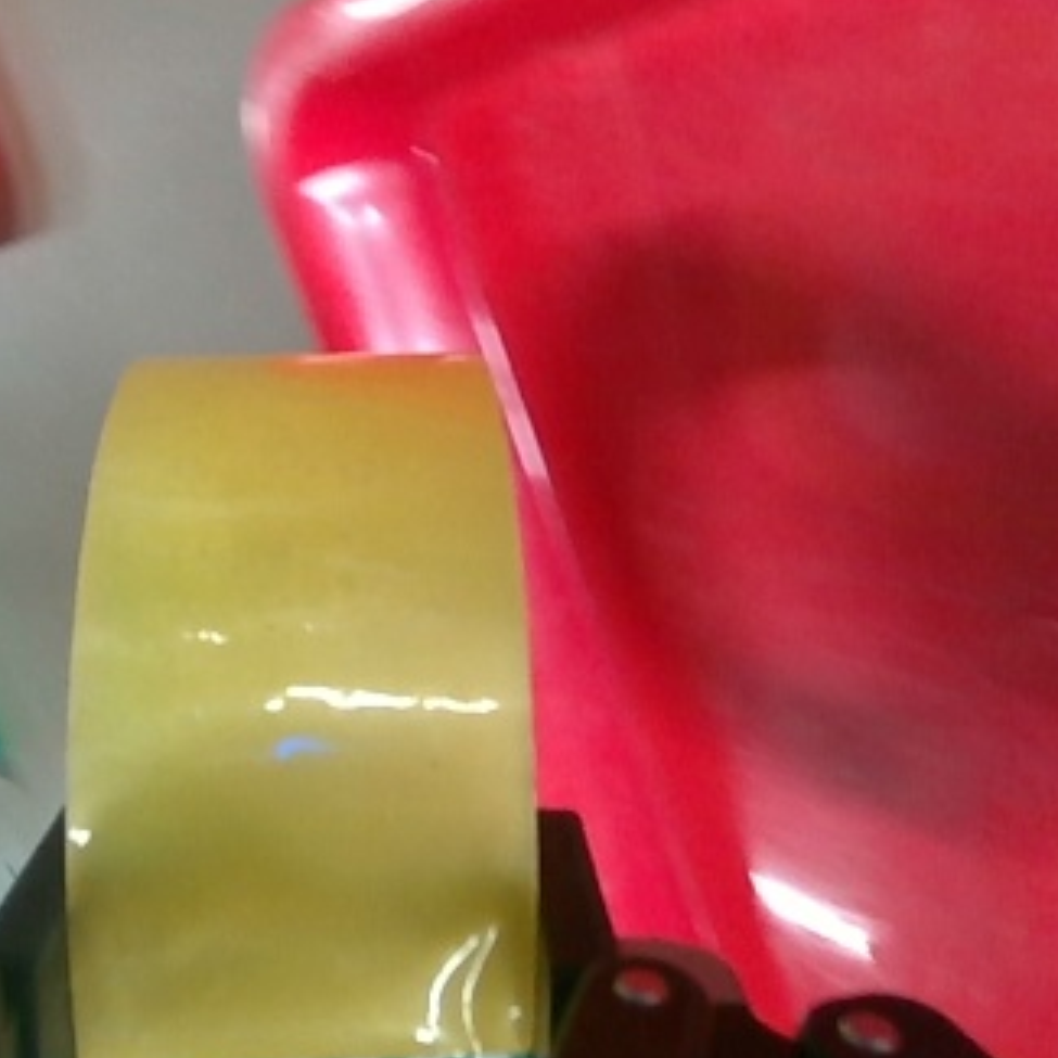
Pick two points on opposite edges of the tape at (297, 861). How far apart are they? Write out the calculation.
Real size ≈ 4.8 cm
Opposite edges: (69, 768), (528, 759)
Size in the image = sqrt((528 - 69)^2 + (768 - 759)^2) = 459 px
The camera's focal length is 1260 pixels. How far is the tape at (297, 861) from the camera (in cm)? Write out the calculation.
Distance from the camera = focal length * real size / size in the image = 1260 * 4.8 / 459 = 13.2 cm
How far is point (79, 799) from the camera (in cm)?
13.0
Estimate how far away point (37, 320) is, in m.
0.503
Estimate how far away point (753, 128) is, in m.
0.199
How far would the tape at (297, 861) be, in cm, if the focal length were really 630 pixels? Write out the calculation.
Distance from the camera = focal length * real size / size in the image = 630 * 4.8 / 459 = 6.6 cm
